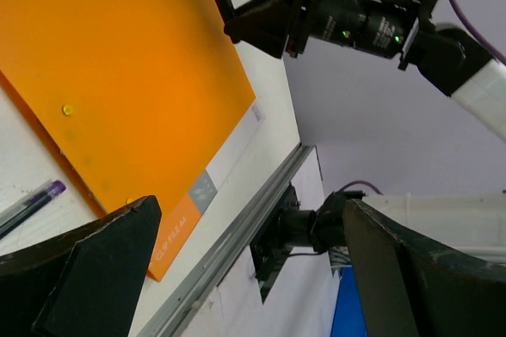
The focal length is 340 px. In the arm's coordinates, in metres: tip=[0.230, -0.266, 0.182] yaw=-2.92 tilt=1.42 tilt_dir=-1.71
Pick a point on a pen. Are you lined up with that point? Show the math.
Pen: pixel (40, 198)
Where the gripper would land, going straight down: (24, 223)
Error right in the picture ≈ 0.005 m
Error up in the picture ≈ 0.017 m
Picture right, in the arm's axes = (cos(yaw), sin(yaw)) = (cos(-2.92), sin(-2.92)) = (-0.976, -0.220)
Picture up, in the arm's axes = (-sin(yaw), cos(yaw)) = (0.220, -0.976)
Move = error right * picture right + error up * picture up = 0.005 * (-0.976, -0.220) + 0.017 * (0.220, -0.976) = (-0.001, -0.018) m
Goal = tip + move = (0.230, -0.266) + (-0.001, -0.018) = (0.229, -0.284) m
Distance to move = sqrt((-0.001)^2 + (-0.018)^2) = 0.018 m
Lined up (within 0.02 m)? 0.018 < 0.02, so yes
